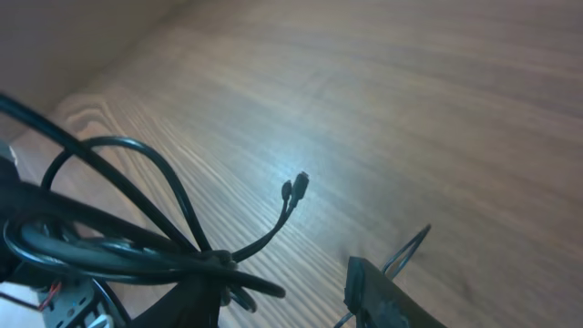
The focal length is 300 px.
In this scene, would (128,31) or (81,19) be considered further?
(128,31)

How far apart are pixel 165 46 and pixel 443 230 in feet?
2.46

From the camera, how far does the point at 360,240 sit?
31.9 centimetres

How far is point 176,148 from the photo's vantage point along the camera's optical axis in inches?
20.05

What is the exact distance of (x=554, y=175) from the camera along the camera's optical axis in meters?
0.29

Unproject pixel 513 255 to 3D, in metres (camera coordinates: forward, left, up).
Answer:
(0.266, -0.204, -0.084)

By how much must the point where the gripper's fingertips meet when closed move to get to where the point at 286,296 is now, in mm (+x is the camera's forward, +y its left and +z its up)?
(217, 2, -106)

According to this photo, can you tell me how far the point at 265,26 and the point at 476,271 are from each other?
587 millimetres

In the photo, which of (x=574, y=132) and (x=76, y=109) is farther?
(x=76, y=109)

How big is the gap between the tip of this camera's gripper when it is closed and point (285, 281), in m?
0.24

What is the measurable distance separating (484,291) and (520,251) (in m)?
0.05

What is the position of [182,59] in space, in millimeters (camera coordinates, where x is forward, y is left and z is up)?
(682, 245, 240)

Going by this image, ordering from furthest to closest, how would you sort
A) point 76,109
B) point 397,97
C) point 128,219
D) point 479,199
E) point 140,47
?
1. point 140,47
2. point 76,109
3. point 128,219
4. point 397,97
5. point 479,199

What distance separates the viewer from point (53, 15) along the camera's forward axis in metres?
0.71

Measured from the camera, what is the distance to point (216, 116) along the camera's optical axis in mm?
523

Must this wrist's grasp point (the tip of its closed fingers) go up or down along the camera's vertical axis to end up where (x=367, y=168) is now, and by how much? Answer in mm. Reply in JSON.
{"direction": "up", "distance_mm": 29}

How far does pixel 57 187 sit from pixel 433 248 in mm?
650

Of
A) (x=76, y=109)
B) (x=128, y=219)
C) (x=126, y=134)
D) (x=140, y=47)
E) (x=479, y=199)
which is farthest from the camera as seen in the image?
(x=140, y=47)

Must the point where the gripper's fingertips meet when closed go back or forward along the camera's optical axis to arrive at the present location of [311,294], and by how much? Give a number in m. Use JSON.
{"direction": "forward", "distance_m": 0.210}

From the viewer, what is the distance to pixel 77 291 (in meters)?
0.36

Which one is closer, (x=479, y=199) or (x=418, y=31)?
(x=479, y=199)

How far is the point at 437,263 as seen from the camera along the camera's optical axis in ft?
0.93

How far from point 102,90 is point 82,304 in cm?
56.4

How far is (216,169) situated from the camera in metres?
0.45

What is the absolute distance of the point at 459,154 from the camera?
1.103 ft

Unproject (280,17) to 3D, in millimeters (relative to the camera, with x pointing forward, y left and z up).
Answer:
(642, 18, 317)

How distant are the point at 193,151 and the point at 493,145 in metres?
0.42
